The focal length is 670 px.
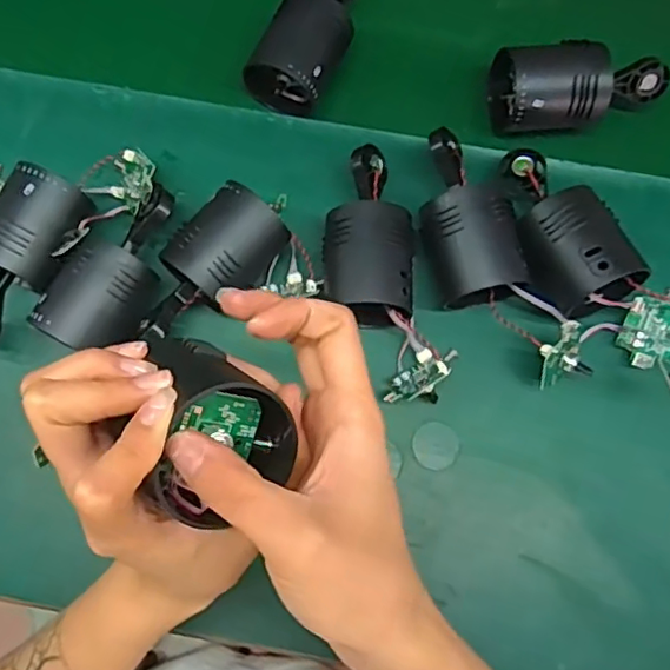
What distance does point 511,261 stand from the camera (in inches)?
16.12

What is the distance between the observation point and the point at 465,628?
16.10 inches

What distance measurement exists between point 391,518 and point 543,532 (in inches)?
8.68

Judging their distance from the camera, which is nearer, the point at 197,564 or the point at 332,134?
the point at 197,564

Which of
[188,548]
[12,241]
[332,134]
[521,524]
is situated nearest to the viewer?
[188,548]

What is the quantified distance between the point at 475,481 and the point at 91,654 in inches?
9.58

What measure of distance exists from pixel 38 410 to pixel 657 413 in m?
0.387

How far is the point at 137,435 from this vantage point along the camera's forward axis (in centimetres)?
21.1

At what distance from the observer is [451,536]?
42.3cm

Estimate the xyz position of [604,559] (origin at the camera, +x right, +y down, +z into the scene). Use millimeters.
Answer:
(165, 138, 426)

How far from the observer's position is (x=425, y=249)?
0.438m

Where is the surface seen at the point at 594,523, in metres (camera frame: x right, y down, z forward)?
(0.161, 0.117, 0.433)

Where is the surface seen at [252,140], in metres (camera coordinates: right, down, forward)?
(-0.058, -0.137, 0.469)

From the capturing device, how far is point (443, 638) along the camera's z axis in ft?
0.825

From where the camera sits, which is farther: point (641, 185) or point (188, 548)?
point (641, 185)

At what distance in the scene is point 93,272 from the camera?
15.21 inches

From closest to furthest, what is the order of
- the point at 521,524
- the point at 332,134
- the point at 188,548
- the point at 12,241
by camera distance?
1. the point at 188,548
2. the point at 12,241
3. the point at 521,524
4. the point at 332,134

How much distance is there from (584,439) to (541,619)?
0.115 m

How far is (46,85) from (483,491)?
41.2 cm

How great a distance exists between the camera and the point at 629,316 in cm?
45.0

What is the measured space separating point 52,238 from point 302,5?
234 millimetres

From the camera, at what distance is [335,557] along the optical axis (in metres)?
0.217
